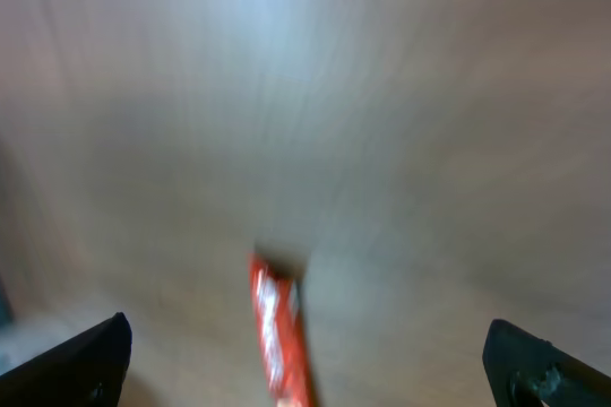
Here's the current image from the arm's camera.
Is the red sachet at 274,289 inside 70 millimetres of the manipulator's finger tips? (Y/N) N
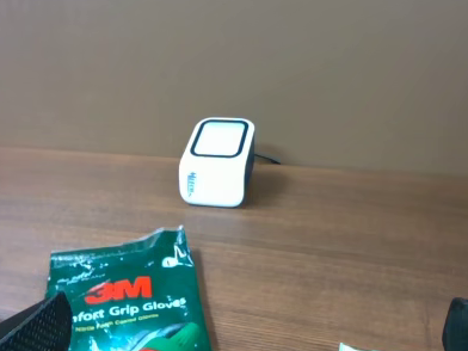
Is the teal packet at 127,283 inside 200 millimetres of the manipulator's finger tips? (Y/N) N
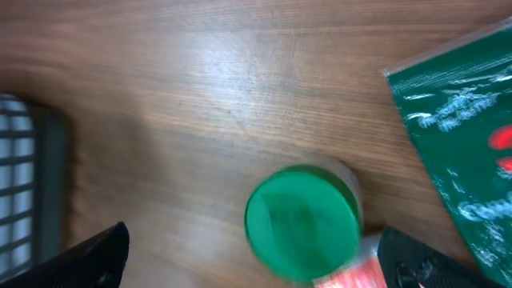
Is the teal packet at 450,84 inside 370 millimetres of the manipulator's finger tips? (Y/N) Y
